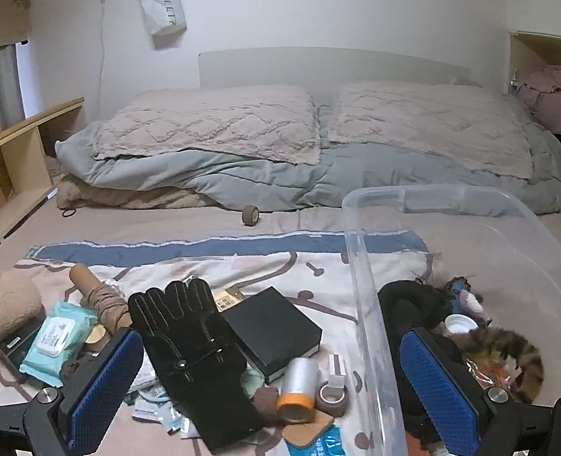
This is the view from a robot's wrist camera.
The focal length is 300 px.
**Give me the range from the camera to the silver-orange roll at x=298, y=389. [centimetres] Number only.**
29.4

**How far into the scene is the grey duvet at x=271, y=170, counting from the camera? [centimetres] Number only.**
71.7

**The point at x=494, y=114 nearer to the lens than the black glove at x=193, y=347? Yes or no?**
No

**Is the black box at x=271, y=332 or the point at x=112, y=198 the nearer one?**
black box at x=271, y=332

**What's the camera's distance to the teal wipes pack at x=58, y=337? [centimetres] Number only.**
32.5

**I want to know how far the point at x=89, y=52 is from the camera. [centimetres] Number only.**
86.4

